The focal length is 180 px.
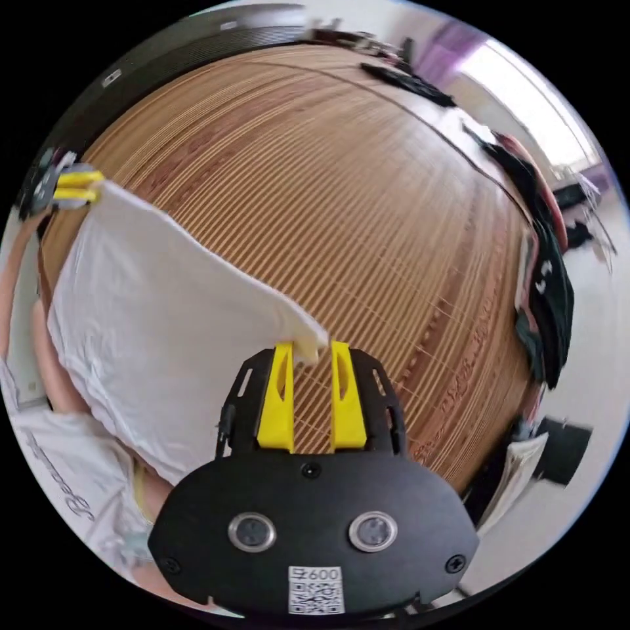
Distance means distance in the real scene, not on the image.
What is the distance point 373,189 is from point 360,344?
0.27m

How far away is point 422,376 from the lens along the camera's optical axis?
26.2cm

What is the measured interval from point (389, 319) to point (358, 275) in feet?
0.27

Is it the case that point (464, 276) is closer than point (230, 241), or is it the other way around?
point (230, 241)

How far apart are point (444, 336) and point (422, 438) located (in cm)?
18.2

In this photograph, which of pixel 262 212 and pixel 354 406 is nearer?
pixel 354 406

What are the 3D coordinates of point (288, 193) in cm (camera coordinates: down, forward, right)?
(-20.4, 24.9, -4.1)

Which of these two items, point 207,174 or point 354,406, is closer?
point 354,406

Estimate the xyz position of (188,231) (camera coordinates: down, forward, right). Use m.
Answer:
(-0.136, 0.221, -0.189)

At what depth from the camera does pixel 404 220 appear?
278mm

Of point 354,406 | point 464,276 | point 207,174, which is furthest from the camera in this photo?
point 464,276

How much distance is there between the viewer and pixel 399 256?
0.27m

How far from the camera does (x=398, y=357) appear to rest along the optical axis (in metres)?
0.26

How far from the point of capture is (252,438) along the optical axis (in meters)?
0.06

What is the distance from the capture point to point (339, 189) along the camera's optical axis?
261mm

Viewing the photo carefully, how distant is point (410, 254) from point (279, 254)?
213 mm

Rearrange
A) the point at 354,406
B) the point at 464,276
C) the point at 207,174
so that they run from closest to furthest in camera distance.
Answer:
the point at 354,406
the point at 207,174
the point at 464,276

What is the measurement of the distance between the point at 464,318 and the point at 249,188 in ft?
1.43

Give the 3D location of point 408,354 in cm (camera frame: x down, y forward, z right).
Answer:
(5.0, 26.6, 14.7)

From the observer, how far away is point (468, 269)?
0.945 ft

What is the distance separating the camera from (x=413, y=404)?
25.6 centimetres

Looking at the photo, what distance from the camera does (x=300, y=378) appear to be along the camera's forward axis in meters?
0.24

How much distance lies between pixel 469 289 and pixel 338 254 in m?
0.27
